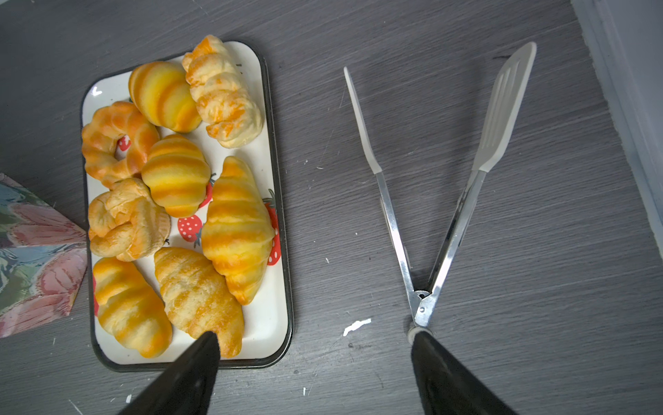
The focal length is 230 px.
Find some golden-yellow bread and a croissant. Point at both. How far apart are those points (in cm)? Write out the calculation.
Golden-yellow bread: pixel (203, 309), depth ≈ 24.1 cm
Croissant: pixel (132, 313), depth ≈ 26.6 cm
Offset across the image ≈ 9.6 cm
Depth offset = 26.6 - 24.1 = 2.5 cm
Straight-line distance = sqrt(offset across the image^2 + depth offset^2) = sqrt(9.6^2 + 2.5^2) = 9.9 cm
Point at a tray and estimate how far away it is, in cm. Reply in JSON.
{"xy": [268, 313], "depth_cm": 26.6}
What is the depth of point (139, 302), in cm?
27.4
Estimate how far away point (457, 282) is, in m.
0.237
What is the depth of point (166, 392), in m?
0.061
